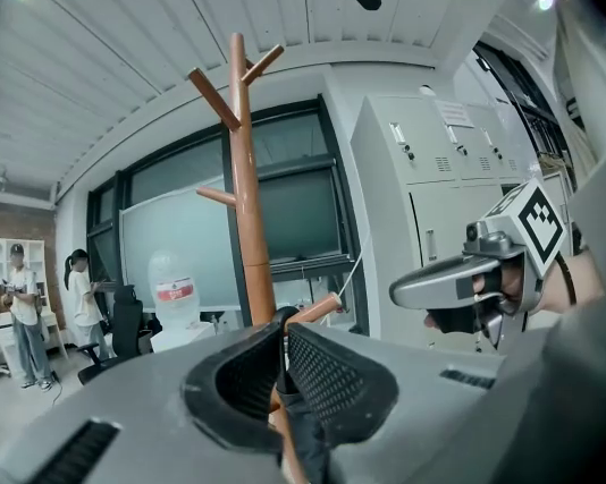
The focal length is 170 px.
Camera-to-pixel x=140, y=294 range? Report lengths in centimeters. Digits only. 146.2
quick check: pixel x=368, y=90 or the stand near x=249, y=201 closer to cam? stand near x=249, y=201
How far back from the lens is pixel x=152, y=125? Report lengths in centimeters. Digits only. 112.0
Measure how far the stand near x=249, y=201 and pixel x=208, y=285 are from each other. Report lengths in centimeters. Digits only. 156.2
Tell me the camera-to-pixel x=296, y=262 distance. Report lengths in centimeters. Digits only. 133.7
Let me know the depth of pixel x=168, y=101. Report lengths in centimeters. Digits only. 105.9
